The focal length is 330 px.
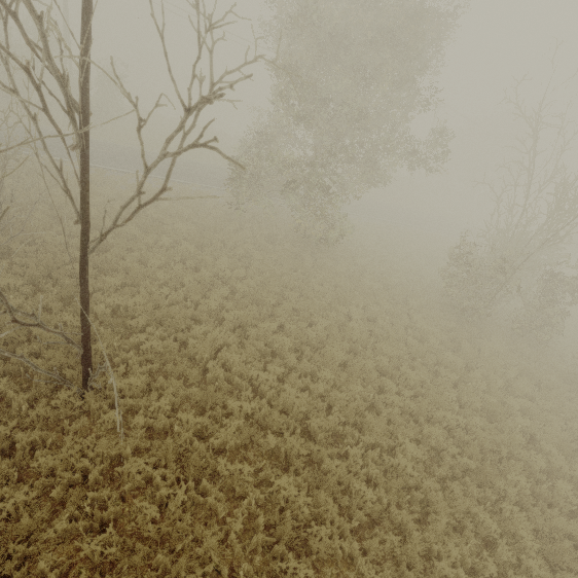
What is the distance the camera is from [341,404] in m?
9.26

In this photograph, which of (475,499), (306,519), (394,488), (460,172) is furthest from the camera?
(460,172)

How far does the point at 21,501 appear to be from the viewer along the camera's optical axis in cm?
544

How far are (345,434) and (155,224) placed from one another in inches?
464

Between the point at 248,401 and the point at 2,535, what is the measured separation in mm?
4909

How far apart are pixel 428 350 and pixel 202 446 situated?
9.04 metres

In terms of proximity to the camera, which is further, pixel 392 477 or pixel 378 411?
pixel 378 411

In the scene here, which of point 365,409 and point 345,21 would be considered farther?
point 345,21

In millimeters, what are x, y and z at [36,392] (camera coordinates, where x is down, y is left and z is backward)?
(2268, 5558, -7250)

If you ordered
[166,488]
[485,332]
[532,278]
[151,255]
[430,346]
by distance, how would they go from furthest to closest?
[532,278] → [485,332] → [430,346] → [151,255] → [166,488]

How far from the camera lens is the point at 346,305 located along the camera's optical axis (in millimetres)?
14173

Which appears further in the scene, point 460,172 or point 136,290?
point 460,172

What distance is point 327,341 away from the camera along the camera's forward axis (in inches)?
469

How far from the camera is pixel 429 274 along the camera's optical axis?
21.2 metres

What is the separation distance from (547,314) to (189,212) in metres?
18.6

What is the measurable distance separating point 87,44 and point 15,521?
7532 mm

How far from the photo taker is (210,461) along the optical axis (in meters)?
6.99

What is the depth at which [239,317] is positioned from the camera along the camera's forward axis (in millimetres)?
11294

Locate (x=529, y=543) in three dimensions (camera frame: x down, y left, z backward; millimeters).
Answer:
(5442, -5139, -7240)

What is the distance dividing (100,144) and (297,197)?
57.6 ft
